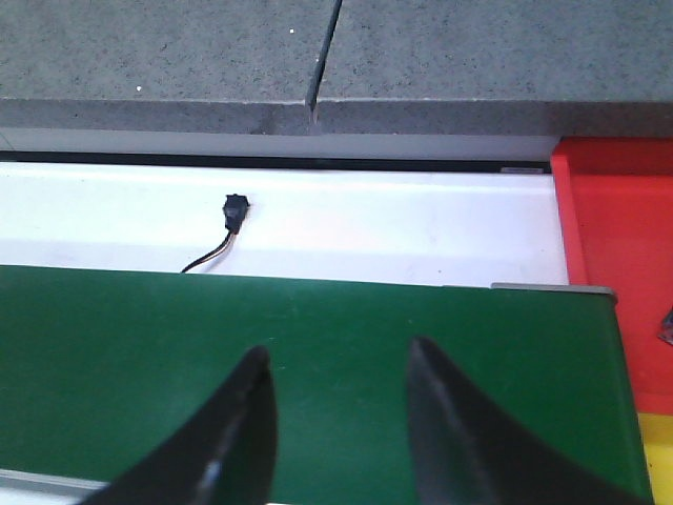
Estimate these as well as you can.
[request] Can you see whether the spot at (576, 192) or the spot at (297, 323) is farther from the camera?
[reply] The spot at (576, 192) lies farther out.
[request] Does the spot at (283, 331) lie beyond 60cm of the camera? Write 1 for yes and 0 for no.
[reply] 0
[request] The spot at (613, 48) is how far from the camera (centimetres)?
[reply] Maybe 45.2cm.
[request] Could you check if the spot at (28, 56) is closer to the camera than 100cm? Write 1 for yes and 0 for no.
[reply] 1
[request] How far away does the spot at (244, 80) sit from the point where this was shot (centimetres)?
[reply] I'd say 48.5cm.
[request] Estimate the real-world distance between the spot at (28, 56) and the spot at (613, 48). Give it in centimetres.
[reply] They're about 57.3cm apart.
[request] Please determine how far apart the spot at (244, 80) and the spot at (283, 331) are. Give it in centimetres.
[reply] My estimate is 25.5cm.
